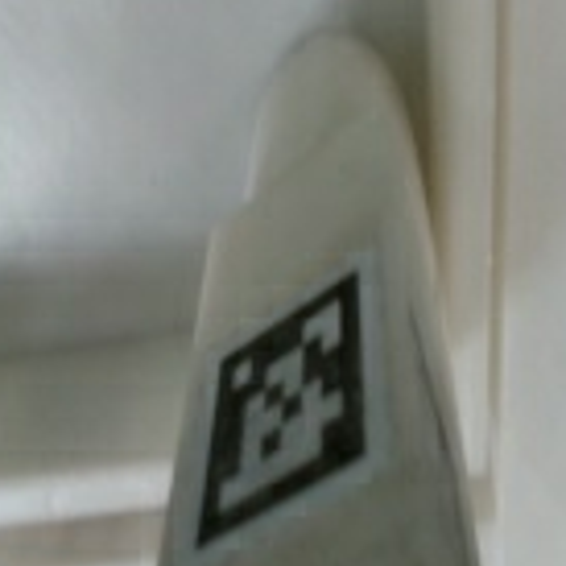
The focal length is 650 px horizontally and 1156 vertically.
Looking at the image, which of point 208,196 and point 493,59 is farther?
point 208,196

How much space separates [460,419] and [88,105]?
0.258ft

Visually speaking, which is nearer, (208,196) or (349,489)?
(349,489)

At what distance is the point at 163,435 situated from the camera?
0.417 ft

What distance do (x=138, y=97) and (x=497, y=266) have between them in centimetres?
6.9

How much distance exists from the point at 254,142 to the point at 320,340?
0.05 meters

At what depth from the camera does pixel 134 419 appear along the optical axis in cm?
13.1

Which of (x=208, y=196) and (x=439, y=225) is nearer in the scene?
(x=439, y=225)

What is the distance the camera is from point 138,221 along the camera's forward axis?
13.6 centimetres

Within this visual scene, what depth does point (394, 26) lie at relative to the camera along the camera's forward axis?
0.398ft

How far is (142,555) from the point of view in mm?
132

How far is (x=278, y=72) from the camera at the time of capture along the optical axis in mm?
124

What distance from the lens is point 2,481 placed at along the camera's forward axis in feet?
0.42

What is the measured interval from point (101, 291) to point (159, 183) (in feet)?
0.07

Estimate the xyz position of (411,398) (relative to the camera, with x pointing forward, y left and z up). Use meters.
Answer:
(0.066, -0.013, -0.007)

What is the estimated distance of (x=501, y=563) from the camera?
12.7 centimetres

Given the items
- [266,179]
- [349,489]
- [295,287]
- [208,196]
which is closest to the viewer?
[349,489]

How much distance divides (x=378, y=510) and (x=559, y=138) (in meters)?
0.06

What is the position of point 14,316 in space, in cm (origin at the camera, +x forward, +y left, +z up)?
(14.5, 6.0, -0.4)

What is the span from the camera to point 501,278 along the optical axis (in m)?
0.11

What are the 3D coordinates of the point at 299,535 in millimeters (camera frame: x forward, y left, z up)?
(63, -2, -14)

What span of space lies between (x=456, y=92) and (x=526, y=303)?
25mm

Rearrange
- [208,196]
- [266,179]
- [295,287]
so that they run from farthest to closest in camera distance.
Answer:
[208,196]
[266,179]
[295,287]
